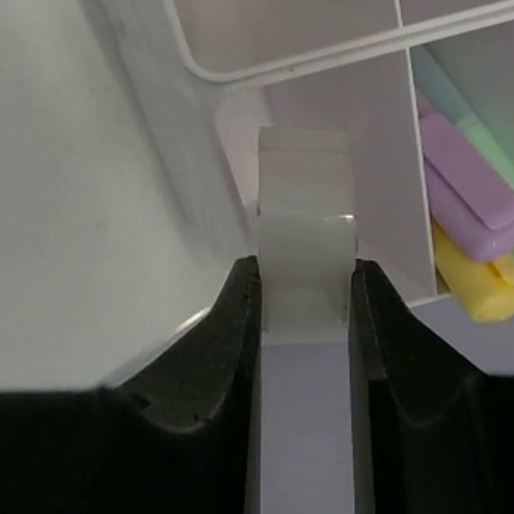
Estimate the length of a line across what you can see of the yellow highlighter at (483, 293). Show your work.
Physical span ≈ 2.8 cm
Edges: (435, 257), (512, 315)
Span in pixels = √((512 - 435)² + (315 - 257)²) = 96 px
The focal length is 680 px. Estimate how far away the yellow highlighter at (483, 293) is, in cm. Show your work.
Depth = focal length × physical span / span in pixels = 680 × 2.8 / 96 = 19.8 cm
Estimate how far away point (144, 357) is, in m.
0.284
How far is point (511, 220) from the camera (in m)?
0.190
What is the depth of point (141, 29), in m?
0.179
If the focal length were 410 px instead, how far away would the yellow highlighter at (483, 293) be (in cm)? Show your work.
Depth = focal length × physical span / span in pixels = 410 × 2.8 / 96 = 12.0 cm
